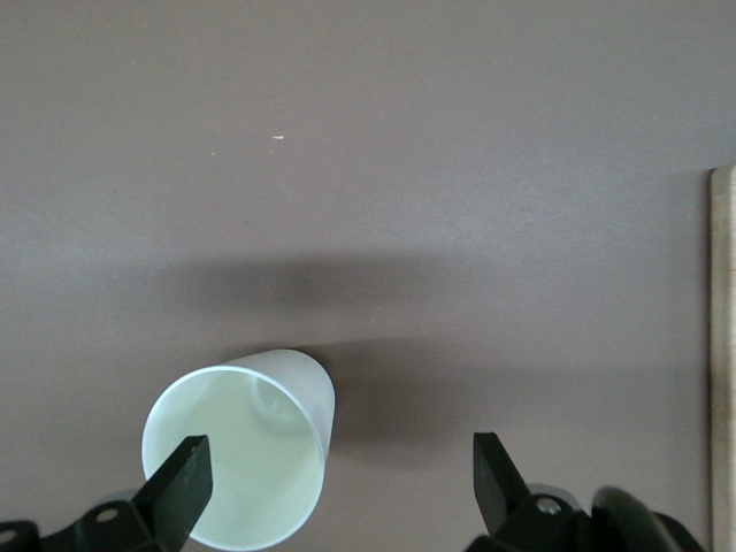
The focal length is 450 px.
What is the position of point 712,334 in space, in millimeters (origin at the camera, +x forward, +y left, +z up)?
(227, -176, -29)

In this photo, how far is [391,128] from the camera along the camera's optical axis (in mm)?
242

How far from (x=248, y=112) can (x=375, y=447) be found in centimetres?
20.3

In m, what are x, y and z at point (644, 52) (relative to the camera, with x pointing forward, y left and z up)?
(0.226, -0.141, 0.116)

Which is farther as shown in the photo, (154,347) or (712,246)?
(154,347)

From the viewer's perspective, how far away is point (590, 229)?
234mm

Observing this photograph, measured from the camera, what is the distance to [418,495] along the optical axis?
0.252 meters

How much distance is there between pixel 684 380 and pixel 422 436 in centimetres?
14.2

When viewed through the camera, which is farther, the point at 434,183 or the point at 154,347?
the point at 154,347

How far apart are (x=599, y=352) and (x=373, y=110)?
7.03 inches

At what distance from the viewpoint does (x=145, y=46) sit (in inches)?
9.97

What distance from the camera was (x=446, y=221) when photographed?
0.242 m

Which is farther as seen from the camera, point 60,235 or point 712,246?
point 60,235

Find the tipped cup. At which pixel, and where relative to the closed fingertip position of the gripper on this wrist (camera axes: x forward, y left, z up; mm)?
[242, 467], offset (50, 51, -32)

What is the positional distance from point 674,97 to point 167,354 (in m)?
0.311

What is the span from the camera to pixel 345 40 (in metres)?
0.242

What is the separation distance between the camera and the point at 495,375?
0.243 metres

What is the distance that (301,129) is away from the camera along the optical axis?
0.809 feet
